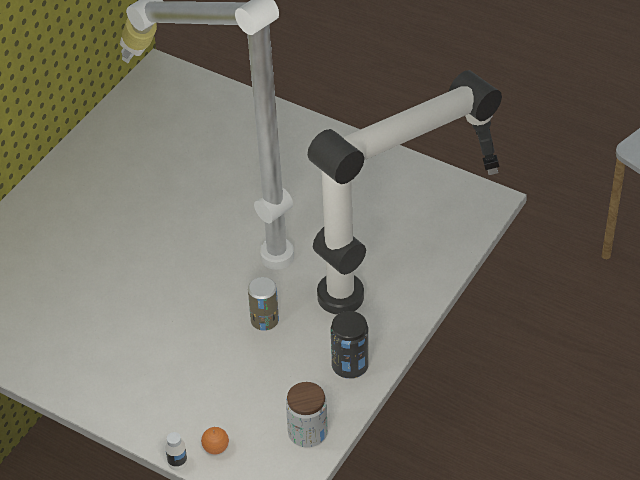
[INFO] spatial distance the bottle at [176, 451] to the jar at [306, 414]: 0.29 m
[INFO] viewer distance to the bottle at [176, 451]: 3.39 m
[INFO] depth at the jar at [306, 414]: 3.38 m
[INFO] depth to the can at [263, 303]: 3.61 m
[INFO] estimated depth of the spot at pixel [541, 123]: 5.37 m
